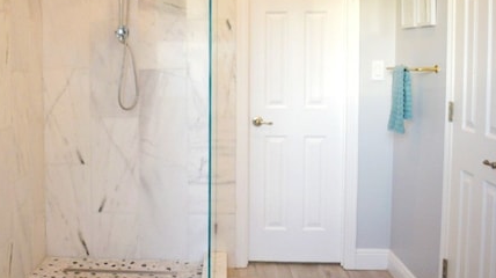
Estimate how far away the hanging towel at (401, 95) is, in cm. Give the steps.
Endpoints: (403, 66), (399, 133)
Physical span ≈ 38.2 cm
Span in the image = √((403 - 399)² + (133 - 66)²) = 67 px
Focal length ≈ 500 px
Distance = focal length × physical span / span in the image = 500 × 38.2 / 67 = 285.1 cm
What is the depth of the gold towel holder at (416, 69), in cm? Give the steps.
Endpoints: (385, 69), (440, 69)
Physical span ≈ 28.6 cm
Span in the image = 440 - 385 = 55 px
Distance = focal length × physical span / span in the image = 500 × 28.6 / 55 = 260.0 cm
